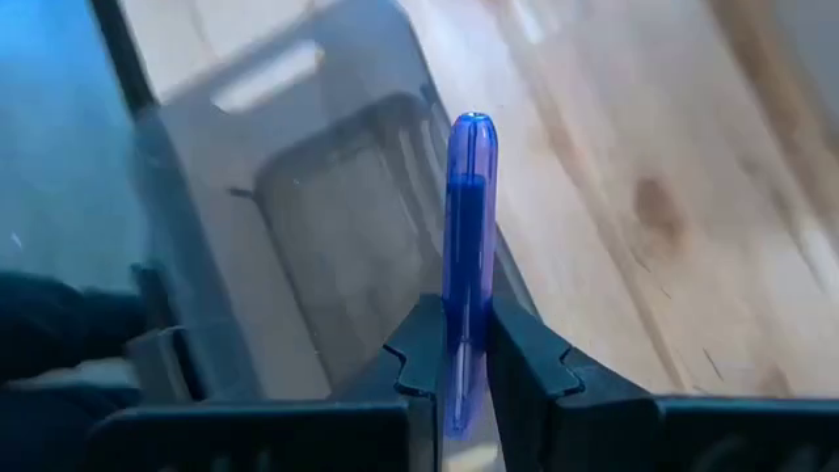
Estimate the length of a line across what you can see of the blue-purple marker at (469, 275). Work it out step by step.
Actual span: about 1.0 cm
Edge pixels: (444, 274), (492, 276)
Span in pixels = sqrt((492 - 444)^2 + (276 - 274)^2) = 48 px
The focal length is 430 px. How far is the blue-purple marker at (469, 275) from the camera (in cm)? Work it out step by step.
Distance from the camera = focal length * actual span / span in pixels = 430 * 1.0 / 48 = 9.0 cm
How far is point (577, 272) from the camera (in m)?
0.22
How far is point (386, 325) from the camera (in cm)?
23.4
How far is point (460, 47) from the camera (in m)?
0.23
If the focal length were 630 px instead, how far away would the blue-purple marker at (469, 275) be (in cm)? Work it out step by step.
Distance from the camera = focal length * actual span / span in pixels = 630 * 1.0 / 48 = 13.1 cm
